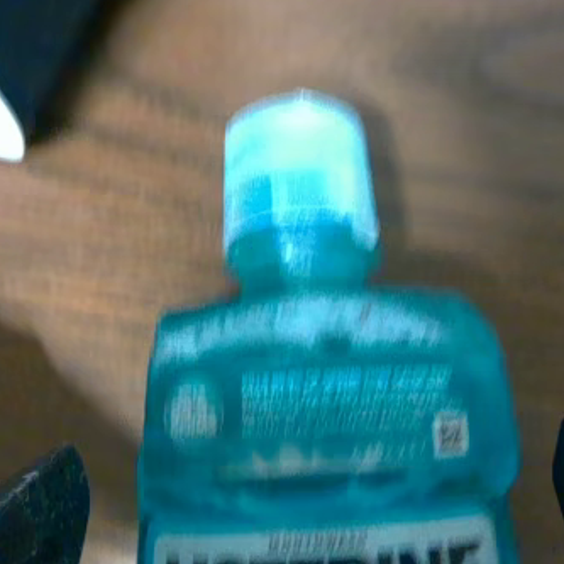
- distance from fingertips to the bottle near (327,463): 0.6in
